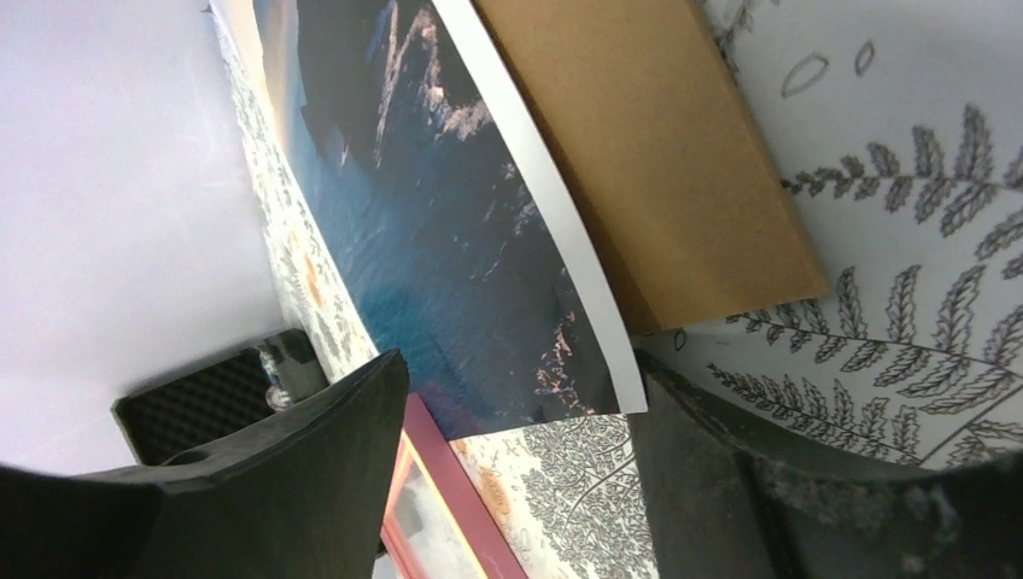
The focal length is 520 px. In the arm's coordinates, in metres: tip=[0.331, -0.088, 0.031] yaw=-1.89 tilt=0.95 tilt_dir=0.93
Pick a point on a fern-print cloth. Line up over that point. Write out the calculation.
Fern-print cloth: at (878, 367)
Going straight down, the gripper lands at: (572, 329)
Error right in the image: about 0.074 m
Error up in the image: about 0.035 m (measured in the arm's xy plane; from this camera angle, the point appears below the landing spot)
Image right, in the arm's axes = (cos(yaw), sin(yaw)) = (cos(-1.89), sin(-1.89)) = (-0.314, -0.949)
Image up, in the arm's axes = (-sin(yaw), cos(yaw)) = (0.949, -0.314)
Move = error right * image right + error up * image up = 0.074 * (-0.314, -0.949) + 0.035 * (0.949, -0.314) = (0.010, -0.081) m
Goal = tip + move = (0.331, -0.088) + (0.010, -0.081) = (0.341, -0.169) m
Distance to move = sqrt(0.010^2 + (-0.081)^2) = 0.082 m
Lined up already (within 0.02 m)? 0.082 >= 0.02, so no
